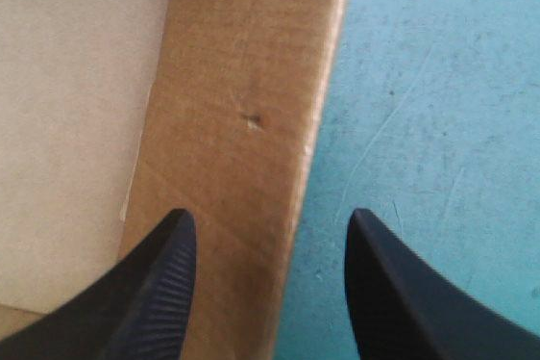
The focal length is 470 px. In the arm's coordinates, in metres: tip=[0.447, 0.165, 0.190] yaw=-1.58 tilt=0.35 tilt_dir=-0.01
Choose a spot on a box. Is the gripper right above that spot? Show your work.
Box: pixel (87, 138)
Going straight down, the gripper lands at: (268, 243)
Error right in the image ≈ -0.082 m
Error up in the image ≈ 0.019 m
Image right, in the arm's axes = (cos(yaw), sin(yaw)) = (cos(-1.58), sin(-1.58)) = (-0.009, -1.000)
Image up, in the arm's axes = (-sin(yaw), cos(yaw)) = (1.000, -0.009)
Move = error right · image right + error up · image up = -0.082 · (-0.009, -1.000) + 0.019 · (1.000, -0.009) = (0.020, 0.082) m
Target = tip + move = (0.447, 0.165) + (0.020, 0.082) = (0.467, 0.247) m
Distance to move = √(0.020² + 0.082²) = 0.084 m
Lined up (within 0.02 m)? 0.084 ≥ 0.02, so no
